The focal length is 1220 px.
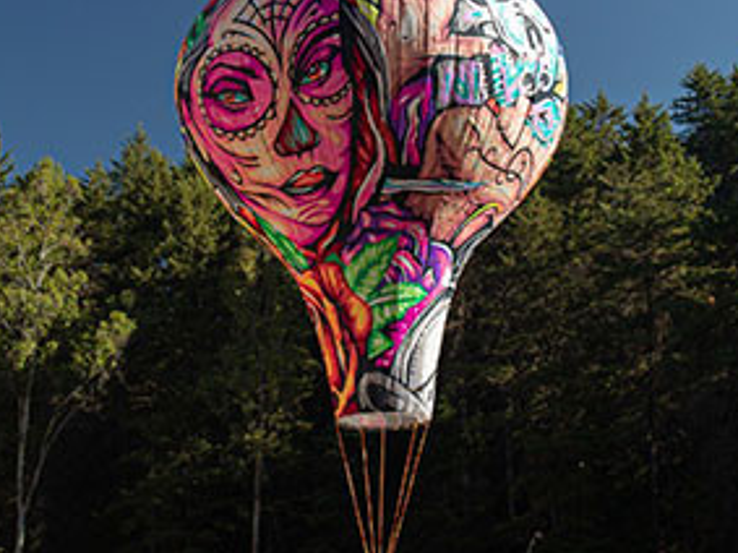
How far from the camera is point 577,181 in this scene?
42.0m

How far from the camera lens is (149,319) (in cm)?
4243

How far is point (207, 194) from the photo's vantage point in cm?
4382

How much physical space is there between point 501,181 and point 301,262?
6.72 ft

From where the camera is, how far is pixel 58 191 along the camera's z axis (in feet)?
140

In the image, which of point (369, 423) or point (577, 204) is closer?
point (369, 423)

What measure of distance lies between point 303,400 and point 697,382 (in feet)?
43.8

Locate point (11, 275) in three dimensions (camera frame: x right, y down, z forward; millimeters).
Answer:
(-11957, -51, 40464)

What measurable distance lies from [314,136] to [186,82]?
1586 mm

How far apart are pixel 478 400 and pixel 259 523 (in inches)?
314

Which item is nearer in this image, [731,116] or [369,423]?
[369,423]

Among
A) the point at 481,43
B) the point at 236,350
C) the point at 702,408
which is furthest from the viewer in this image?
the point at 236,350

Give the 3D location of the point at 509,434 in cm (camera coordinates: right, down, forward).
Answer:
(420, 472, 3665)

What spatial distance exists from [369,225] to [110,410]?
34.1 meters

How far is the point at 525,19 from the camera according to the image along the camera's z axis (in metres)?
11.4

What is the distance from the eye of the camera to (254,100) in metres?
10.9

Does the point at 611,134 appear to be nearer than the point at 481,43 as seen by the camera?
No

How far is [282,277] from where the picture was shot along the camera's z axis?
128 feet

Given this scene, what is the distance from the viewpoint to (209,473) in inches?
1499

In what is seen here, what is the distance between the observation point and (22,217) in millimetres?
41329

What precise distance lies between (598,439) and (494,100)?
24.3 metres

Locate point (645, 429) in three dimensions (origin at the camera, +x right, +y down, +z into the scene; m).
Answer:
(7.56, 4.17, 33.63)

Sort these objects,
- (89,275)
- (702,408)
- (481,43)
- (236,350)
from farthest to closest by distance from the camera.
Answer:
1. (89,275)
2. (236,350)
3. (702,408)
4. (481,43)
